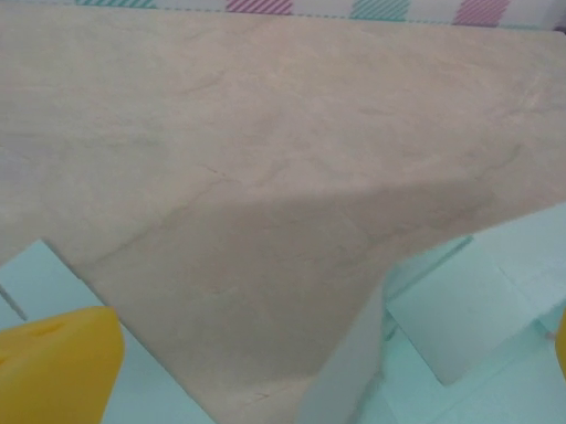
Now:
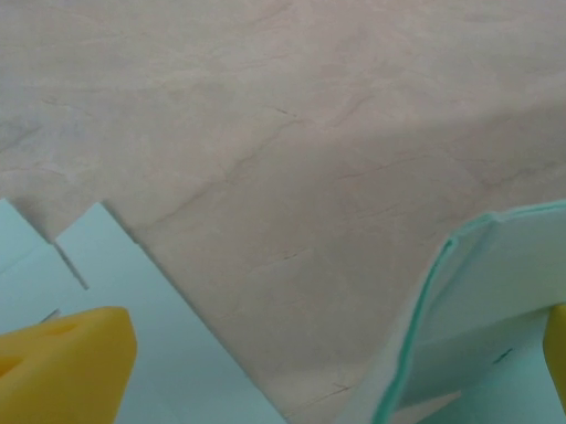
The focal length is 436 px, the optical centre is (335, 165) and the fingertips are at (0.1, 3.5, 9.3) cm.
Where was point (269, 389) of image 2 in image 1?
[202, 399]
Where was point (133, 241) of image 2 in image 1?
[76, 276]
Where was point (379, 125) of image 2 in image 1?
[293, 188]
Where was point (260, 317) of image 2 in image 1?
[194, 341]
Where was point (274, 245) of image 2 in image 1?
[206, 282]
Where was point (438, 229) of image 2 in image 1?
[337, 271]
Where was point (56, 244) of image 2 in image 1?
out of view
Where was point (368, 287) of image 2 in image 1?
[283, 317]
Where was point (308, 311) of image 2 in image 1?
[235, 336]
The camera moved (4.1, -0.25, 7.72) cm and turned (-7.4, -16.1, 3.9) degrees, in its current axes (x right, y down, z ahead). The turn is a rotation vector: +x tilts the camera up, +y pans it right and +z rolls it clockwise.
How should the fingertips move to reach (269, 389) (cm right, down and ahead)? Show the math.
In image 1: (202, 399)
Lens distortion: small
With the camera's turn undone = (202, 399) rotated by (7.4, 16.1, -3.9) degrees = (345, 327)
Parallax in x = 345 - 269 = 76 px
Pixels from centre = 345 - 335 = 10 px
Depth = (focal length × move right - pixels from centre × move ahead) / parallax = (436 × 4.1 - 10 × 7.72) / 76 = (1787.6 - 77.2) / 76 = 1710.4 / 76 = 22.5 cm
Right of the camera ≈ -3.5 cm
Down from the camera ≈ 11.7 cm
Offset = (right, down, depth) - fingertips = (-3.5, 11.7, 22.5) - (0.1, 3.5, 9.3) = (-3.6, 8.2, 13.2) cm
Between the fingers? no
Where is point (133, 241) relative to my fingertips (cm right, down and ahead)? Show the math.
In image 1: (76, 276)
Lens distortion: small
With the camera's turn undone = (76, 276) rotated by (7.4, 16.1, -3.9) degrees = (230, 220)
Parallax in x = 230 - 133 = 97 px
Pixels from centre = 230 - 335 = -105 px
Depth = (focal length × move right - pixels from centre × move ahead) / parallax = (436 × 4.1 - (-105) × 7.72) / 97 = (1787.6 - (-810.6)) / 97 = 2598.2 / 97 = 26.8 cm
Right of the camera = (x - centre x) × depth / focal length = (133 - 335) × 26.8 / 436 = -12.4 cm
Down from the camera = (y - centre y) × depth / focal length = (241 - 165) × 26.8 / 436 = 4.7 cm
Offset = (right, down, depth) - fingertips = (-12.4, 4.7, 26.8) - (0.1, 3.5, 9.3) = (-12.5, 1.2, 17.5) cm
Between the fingers? no
